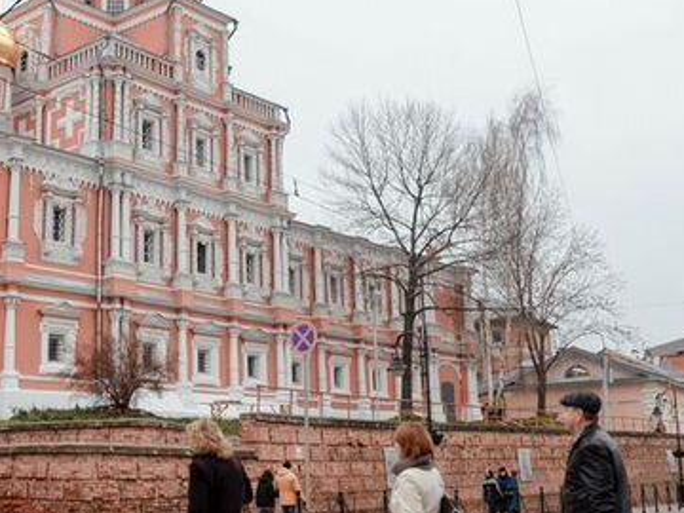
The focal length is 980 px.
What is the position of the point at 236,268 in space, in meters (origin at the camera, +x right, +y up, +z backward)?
(-4.97, -0.58, -46.08)

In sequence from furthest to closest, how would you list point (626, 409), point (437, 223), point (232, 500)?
point (626, 409) > point (437, 223) > point (232, 500)

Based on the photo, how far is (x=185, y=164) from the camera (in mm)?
45322

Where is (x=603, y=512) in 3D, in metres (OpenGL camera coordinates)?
(1.59, -1.56, -6.06)

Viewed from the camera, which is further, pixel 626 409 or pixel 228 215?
pixel 626 409

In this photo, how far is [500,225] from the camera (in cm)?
3587

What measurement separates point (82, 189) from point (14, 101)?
28.6 ft

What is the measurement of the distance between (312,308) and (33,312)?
17091 millimetres

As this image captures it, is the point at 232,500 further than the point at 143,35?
No

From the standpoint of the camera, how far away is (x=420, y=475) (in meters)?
6.50

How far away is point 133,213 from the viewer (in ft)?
138

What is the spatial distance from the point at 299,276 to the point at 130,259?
12100mm

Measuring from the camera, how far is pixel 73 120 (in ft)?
142

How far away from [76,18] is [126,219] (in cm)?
1267

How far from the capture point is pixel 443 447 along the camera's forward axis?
29393mm

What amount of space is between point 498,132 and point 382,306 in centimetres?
2055

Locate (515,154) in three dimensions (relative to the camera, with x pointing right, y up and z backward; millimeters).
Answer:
(6476, 3797, -36797)

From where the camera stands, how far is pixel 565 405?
257 inches

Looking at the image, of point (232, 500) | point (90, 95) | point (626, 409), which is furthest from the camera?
point (626, 409)

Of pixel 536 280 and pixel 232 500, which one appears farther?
pixel 536 280

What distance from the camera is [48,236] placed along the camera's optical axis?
39.1 meters

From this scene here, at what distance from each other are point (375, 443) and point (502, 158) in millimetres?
14059

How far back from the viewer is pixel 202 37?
160ft
